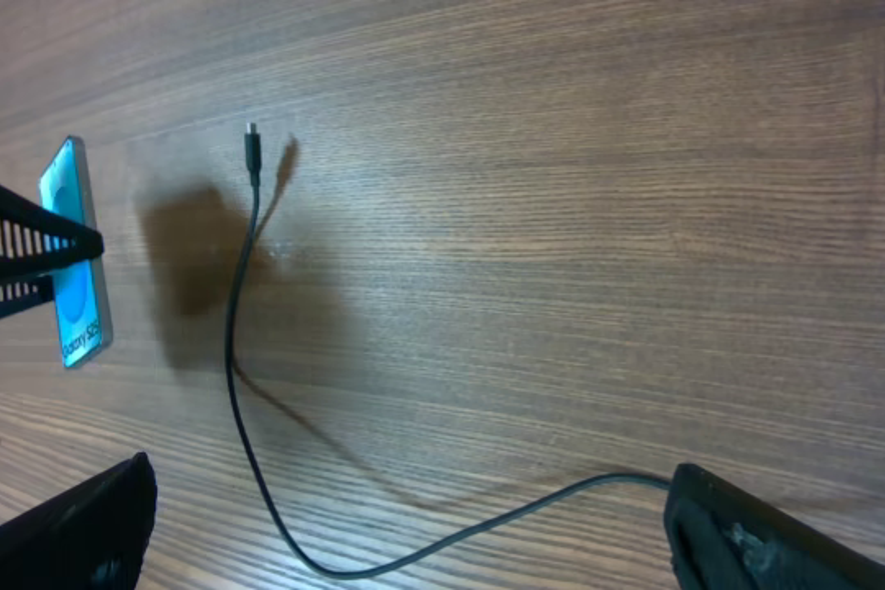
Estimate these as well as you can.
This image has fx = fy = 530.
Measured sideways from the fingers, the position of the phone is 205 millimeters to the left.
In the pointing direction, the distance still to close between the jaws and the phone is 220 millimeters.
